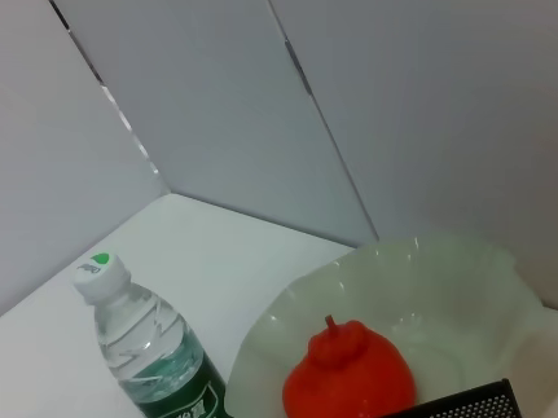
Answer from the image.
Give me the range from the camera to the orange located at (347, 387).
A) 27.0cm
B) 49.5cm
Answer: B) 49.5cm
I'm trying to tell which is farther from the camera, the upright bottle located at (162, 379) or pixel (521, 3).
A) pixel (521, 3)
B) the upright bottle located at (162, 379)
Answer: B) the upright bottle located at (162, 379)
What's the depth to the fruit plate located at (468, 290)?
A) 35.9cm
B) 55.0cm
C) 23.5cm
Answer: B) 55.0cm
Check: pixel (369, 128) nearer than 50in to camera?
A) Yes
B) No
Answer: A) Yes
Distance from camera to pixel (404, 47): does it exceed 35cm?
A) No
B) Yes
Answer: B) Yes
